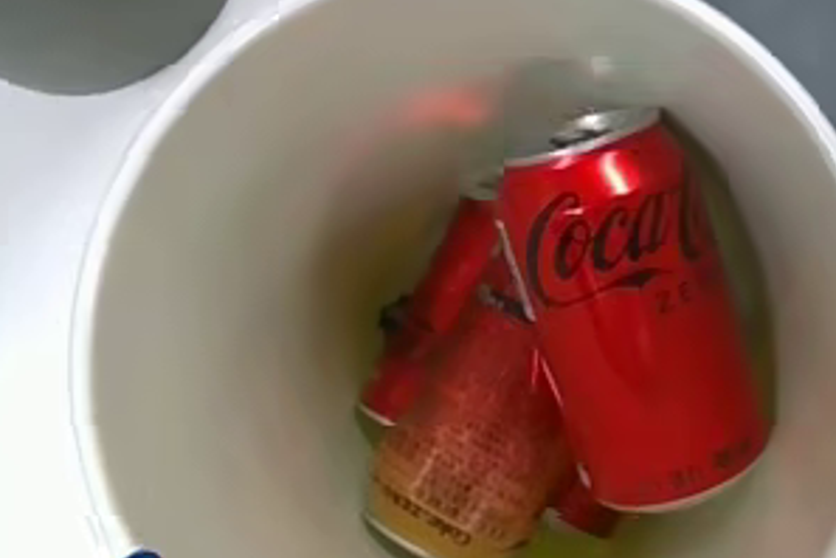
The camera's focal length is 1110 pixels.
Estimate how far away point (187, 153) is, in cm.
29.7
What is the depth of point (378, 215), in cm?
43.5
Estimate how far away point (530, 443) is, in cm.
39.8
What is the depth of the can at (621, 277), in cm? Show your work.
True size ≈ 12.2 cm
Edge pixels: (571, 125), (696, 499)
Apparent size = √((696 - 571)² + (499 - 125)²) = 394 px
Depth = focal length · true size / apparent size = 1110 · 12.2 / 394 = 34.4 cm
